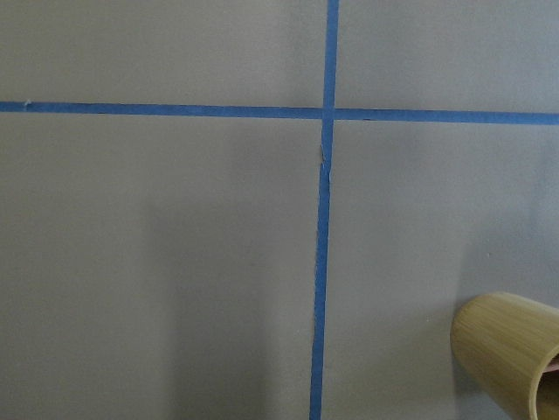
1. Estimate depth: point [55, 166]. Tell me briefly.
Estimated at 38 cm.
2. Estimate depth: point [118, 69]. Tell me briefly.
Estimated at 38 cm.
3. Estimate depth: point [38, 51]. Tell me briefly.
Estimated at 38 cm.
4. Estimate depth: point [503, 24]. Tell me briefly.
Estimated at 35 cm.
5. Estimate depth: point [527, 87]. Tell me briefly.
Estimated at 35 cm.
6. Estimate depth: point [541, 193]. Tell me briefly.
Estimated at 35 cm.
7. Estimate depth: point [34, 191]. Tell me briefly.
It's 38 cm away.
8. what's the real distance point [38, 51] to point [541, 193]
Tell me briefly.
That's roughly 48 cm.
